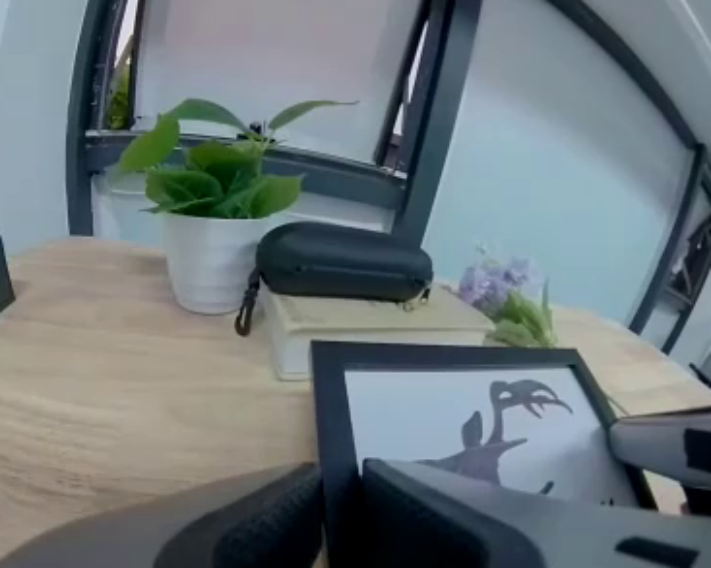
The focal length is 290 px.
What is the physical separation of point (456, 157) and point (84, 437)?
3.377 feet

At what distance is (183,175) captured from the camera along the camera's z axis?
0.678 feet

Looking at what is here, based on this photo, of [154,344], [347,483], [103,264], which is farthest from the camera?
[103,264]

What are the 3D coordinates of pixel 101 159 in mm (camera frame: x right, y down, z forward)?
(-638, -342, 583)

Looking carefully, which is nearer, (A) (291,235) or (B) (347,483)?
(B) (347,483)

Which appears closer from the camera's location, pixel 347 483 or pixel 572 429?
pixel 347 483

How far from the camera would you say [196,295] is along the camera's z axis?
256 millimetres

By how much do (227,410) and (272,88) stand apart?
0.917 m

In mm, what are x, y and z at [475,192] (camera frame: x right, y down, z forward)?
(401, -312, 945)

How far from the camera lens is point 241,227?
238 mm

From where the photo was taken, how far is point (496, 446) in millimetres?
131

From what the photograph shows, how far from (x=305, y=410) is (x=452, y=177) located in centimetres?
91.0

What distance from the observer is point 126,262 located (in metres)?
0.341

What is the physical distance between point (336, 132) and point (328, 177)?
233 mm

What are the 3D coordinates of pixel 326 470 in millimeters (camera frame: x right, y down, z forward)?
(-11, 76, 104)

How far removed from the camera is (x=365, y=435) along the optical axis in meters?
0.122

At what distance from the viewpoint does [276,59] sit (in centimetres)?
73.8

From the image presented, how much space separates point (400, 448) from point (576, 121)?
135.0cm

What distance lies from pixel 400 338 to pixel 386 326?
2.0 centimetres

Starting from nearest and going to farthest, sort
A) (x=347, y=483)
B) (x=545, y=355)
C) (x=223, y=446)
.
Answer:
1. (x=347, y=483)
2. (x=223, y=446)
3. (x=545, y=355)

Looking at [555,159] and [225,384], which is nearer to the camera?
[225,384]

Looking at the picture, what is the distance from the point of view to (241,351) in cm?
22.8

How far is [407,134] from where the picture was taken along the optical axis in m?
0.772
